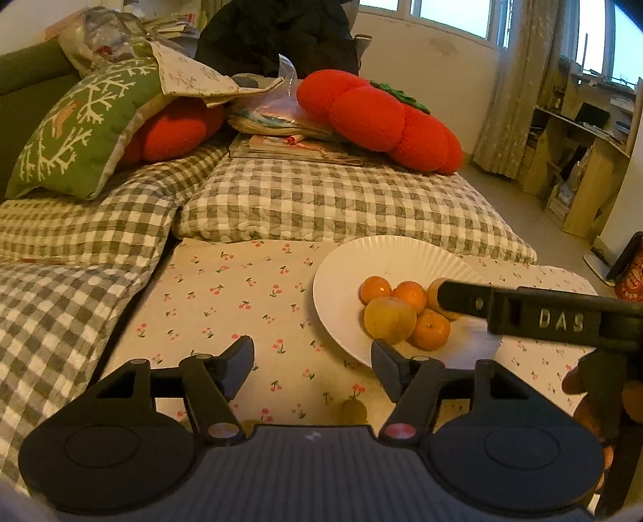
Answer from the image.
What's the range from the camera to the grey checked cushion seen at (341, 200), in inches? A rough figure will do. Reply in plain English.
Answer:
The grey checked cushion seen at (341, 200) sits about 16in away.
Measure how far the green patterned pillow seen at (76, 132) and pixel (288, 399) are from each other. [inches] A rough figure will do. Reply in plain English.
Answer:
That's roughly 18in.
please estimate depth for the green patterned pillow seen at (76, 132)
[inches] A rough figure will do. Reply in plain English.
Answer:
12in, roughly.
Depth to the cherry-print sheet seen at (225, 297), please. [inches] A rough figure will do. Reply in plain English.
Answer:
Estimated at 13in.
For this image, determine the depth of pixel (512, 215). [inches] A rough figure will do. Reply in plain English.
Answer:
59in, roughly.
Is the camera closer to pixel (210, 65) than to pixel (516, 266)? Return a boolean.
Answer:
false
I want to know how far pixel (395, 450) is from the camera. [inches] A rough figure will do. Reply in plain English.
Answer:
Its depth is about 2in.
